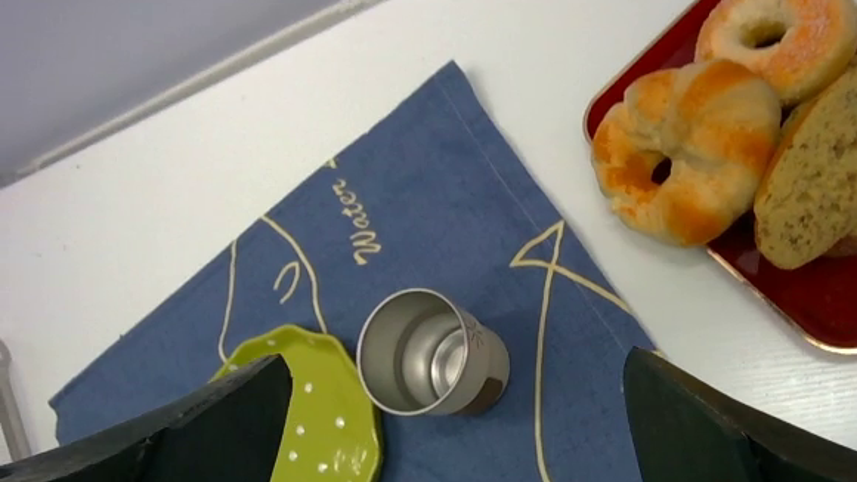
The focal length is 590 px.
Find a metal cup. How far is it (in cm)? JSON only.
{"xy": [429, 360], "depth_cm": 40.5}
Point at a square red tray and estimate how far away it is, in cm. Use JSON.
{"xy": [848, 305], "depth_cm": 32.8}
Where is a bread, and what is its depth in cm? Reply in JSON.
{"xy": [842, 150], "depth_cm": 30.5}
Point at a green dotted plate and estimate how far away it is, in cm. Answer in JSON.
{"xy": [327, 467], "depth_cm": 44.3}
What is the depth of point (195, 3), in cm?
60.1
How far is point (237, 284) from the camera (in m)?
0.545
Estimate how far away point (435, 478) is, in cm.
40.8
